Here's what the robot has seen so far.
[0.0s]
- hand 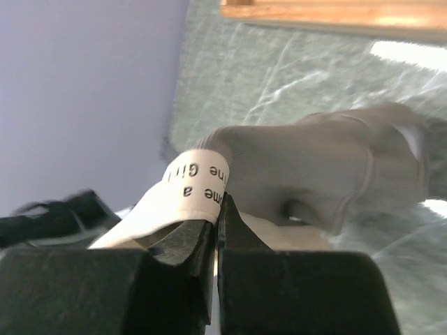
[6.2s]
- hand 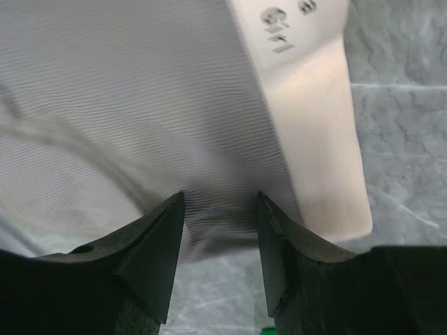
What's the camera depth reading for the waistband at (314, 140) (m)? Around 0.136 meters.
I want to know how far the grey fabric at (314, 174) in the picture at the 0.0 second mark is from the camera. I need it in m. It's roughly 0.191 meters from the lens.
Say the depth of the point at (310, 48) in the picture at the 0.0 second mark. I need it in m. That's 0.364 meters.
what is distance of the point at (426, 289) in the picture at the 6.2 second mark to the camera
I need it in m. Estimated at 0.031 meters.
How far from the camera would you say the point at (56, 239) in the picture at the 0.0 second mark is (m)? Close to 0.220 meters.
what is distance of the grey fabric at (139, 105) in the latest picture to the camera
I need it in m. About 0.135 meters.
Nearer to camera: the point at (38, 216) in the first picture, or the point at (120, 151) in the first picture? It's the point at (38, 216) in the first picture.
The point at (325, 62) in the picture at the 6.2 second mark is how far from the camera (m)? The point at (325, 62) in the picture at the 6.2 second mark sits about 0.115 meters away.
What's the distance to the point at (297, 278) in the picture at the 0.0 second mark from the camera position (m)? Roughly 0.032 meters.
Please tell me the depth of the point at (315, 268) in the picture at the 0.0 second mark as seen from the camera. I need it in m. Maybe 0.032 meters.
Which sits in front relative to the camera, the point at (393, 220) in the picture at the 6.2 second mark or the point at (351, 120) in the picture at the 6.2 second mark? The closer one is the point at (351, 120) in the picture at the 6.2 second mark.
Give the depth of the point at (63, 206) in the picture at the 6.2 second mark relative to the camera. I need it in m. Depth: 0.180 meters.
